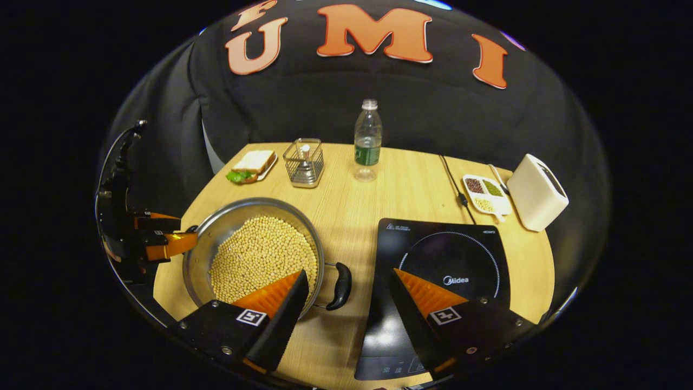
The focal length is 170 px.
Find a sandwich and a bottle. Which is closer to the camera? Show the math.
Sandwich: at (256, 161), depth ~ 46.3 cm
Bottle: at (369, 125), depth ~ 33.5 cm
Comparison: 33.5 < 46.3
Closer: bottle
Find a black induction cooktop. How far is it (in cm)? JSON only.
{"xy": [451, 253], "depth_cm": 23.6}
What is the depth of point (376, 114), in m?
0.322
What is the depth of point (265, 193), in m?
0.421
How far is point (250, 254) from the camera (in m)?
0.263
